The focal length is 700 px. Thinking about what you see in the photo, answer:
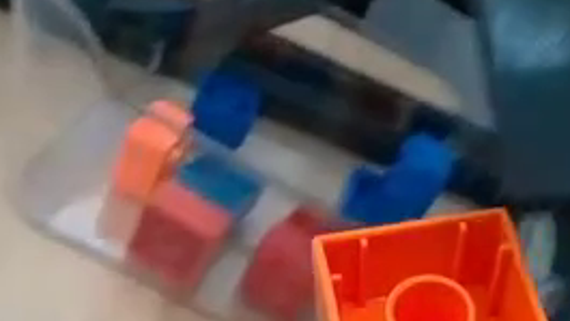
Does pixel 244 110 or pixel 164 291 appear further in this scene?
pixel 244 110

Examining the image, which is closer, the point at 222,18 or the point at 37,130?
the point at 37,130

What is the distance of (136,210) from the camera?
33.0 centimetres

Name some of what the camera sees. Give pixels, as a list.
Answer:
- clear plastic tray (119, 65)

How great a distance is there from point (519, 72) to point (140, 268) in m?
0.233

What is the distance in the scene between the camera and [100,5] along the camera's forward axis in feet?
1.367

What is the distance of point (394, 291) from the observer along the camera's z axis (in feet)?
0.323

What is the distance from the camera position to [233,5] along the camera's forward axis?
40.8 cm

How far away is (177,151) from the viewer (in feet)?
1.081

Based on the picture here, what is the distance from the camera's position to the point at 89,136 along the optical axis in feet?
1.176

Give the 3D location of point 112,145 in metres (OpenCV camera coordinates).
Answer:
(-0.083, -0.006, 0.359)

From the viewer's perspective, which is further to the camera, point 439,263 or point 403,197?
point 403,197

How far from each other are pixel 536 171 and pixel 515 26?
0.023 metres

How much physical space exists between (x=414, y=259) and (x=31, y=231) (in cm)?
23.0

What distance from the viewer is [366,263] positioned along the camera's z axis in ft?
0.344

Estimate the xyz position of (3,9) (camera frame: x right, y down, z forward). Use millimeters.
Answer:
(-151, -80, 412)

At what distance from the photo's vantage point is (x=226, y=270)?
319mm

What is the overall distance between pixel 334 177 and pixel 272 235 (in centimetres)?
12.1
